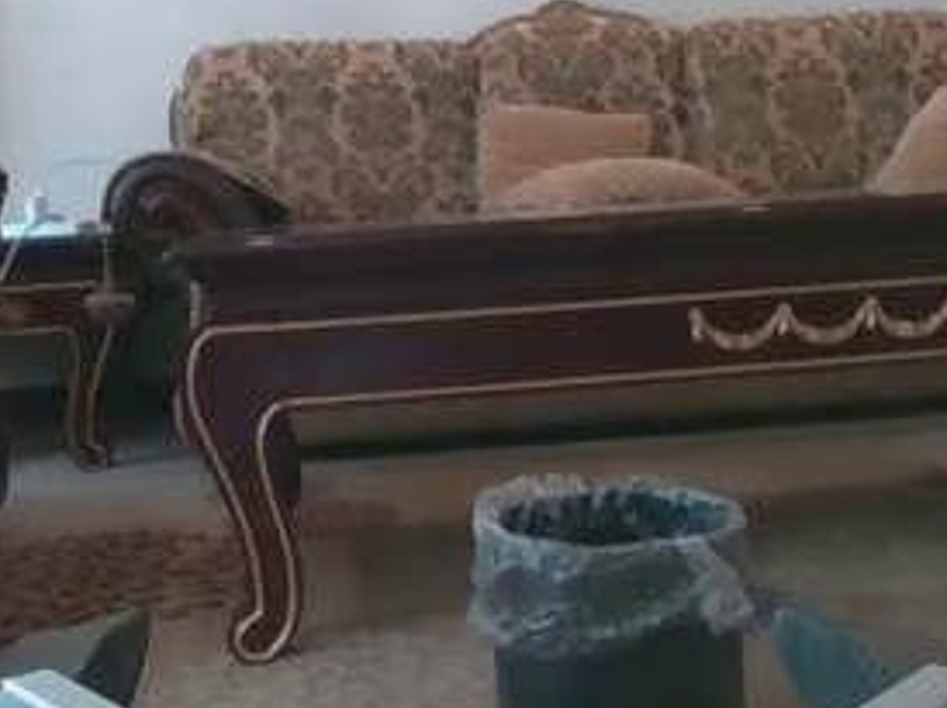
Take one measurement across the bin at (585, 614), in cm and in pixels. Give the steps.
Physical size ≈ 23.7 cm
Edge pixels: (471, 614), (755, 614)
Apparent size = 755 - 471 = 284 px
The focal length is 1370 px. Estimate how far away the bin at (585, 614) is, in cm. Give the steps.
Depth = focal length * physical size / apparent size = 1370 * 23.7 / 284 = 114.3 cm
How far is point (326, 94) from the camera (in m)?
3.454
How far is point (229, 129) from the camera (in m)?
3.431
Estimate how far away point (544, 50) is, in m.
3.529
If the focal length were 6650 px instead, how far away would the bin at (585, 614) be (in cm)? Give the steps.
Depth = focal length * physical size / apparent size = 6650 * 23.7 / 284 = 554.9 cm
